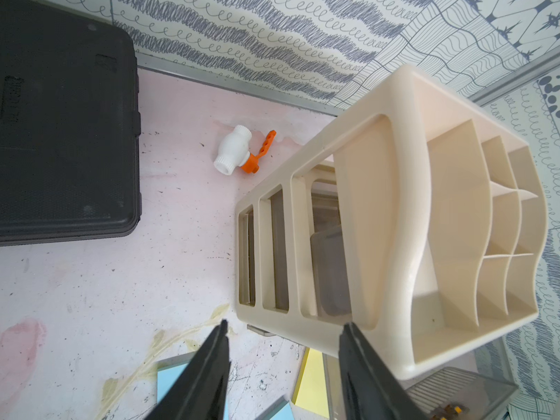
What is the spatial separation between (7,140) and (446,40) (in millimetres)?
631

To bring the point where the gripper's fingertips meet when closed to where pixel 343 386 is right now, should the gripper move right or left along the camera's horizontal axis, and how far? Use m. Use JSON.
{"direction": "right", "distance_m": 0.022}

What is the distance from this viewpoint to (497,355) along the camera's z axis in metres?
0.610

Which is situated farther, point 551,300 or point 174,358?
point 551,300

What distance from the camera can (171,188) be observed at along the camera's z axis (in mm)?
329

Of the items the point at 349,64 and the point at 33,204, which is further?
the point at 349,64

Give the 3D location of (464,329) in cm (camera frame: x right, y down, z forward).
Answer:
(13.3, 8.0, 16.9)

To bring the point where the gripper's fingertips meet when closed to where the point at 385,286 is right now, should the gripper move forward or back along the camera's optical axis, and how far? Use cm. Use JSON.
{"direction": "forward", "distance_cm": 2.9}

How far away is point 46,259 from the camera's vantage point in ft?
0.827

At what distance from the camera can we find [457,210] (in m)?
0.177

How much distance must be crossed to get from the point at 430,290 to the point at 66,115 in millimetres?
359

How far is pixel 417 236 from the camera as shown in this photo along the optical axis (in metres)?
0.116

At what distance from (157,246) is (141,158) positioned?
11.3 cm

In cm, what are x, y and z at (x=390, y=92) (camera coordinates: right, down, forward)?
(6.2, -6.2, 13.0)

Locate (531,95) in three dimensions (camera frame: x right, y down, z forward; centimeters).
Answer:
(60.0, -25.6, 54.0)

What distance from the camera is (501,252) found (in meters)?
0.194

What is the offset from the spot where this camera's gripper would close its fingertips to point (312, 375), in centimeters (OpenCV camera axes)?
(4.7, 18.3, 26.1)

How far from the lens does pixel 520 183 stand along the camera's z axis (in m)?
0.220

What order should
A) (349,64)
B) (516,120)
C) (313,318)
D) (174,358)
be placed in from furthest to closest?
1. (516,120)
2. (349,64)
3. (174,358)
4. (313,318)

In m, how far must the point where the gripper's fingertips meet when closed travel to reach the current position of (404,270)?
0.068

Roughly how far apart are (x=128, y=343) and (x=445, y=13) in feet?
2.057

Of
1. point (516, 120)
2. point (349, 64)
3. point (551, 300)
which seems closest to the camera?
point (349, 64)

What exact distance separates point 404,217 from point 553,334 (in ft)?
2.398

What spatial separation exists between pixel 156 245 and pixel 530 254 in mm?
396

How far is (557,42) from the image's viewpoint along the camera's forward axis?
1.546ft

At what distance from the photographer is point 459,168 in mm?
177

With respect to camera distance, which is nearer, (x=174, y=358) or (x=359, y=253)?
(x=359, y=253)
